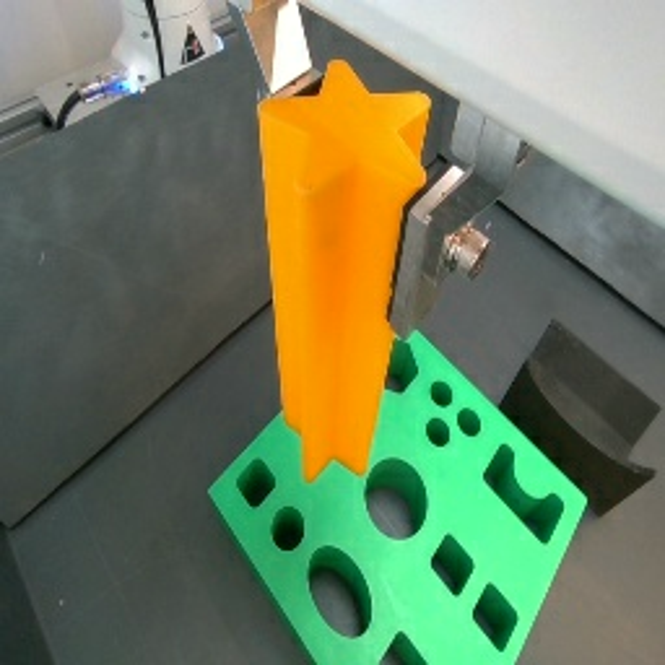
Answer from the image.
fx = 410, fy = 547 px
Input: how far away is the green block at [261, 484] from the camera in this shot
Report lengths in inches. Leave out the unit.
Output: 15.0
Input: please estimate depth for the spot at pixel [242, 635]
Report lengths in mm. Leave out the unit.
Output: 332
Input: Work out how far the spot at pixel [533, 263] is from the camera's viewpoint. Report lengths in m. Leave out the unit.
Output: 0.552
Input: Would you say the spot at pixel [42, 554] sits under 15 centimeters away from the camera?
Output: Nope.
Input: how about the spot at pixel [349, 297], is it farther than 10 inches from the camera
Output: Nope.
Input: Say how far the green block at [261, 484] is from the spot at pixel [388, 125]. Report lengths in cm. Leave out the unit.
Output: 30.5
